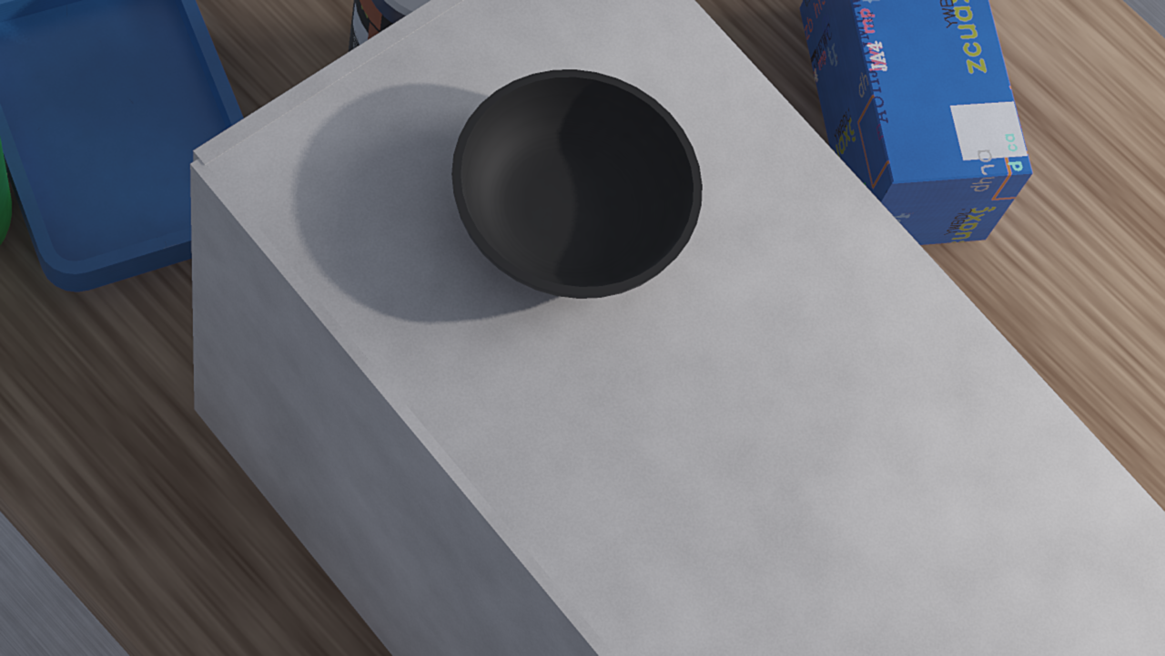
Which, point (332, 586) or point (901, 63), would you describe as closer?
point (332, 586)

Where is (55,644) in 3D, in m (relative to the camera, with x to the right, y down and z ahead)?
(-0.381, 0.229, 1.647)

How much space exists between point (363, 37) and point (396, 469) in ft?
0.832

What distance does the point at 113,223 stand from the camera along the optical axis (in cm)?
97.0

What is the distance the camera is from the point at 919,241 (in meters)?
1.024

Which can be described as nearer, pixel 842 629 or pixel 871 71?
pixel 842 629

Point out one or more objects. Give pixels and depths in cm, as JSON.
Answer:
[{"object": "bowl", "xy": [576, 183], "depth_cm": 76.0}]

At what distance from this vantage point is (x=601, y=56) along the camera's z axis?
0.786m

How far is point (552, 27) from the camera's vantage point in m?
0.788

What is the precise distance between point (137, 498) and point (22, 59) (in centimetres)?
20.9

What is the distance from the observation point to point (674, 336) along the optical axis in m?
0.748

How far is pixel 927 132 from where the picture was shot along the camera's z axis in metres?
0.973

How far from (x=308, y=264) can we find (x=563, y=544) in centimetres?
12.4

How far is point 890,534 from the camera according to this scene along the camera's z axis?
0.731m

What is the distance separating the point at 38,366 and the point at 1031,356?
43.1cm

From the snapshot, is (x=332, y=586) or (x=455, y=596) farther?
(x=332, y=586)

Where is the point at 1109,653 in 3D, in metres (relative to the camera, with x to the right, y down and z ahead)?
(0.168, 0.104, 0.726)

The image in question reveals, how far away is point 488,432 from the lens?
72.5 cm
